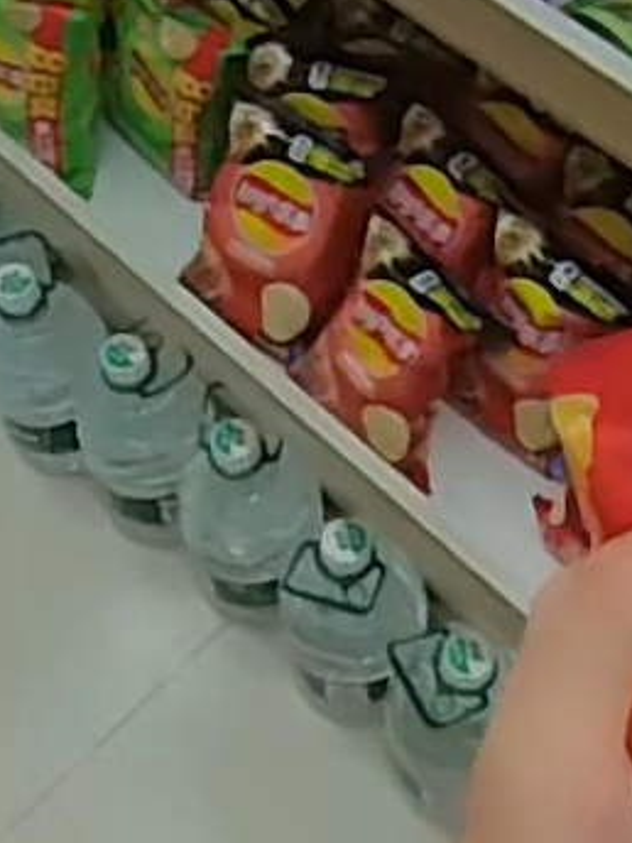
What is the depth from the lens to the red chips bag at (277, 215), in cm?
126.2
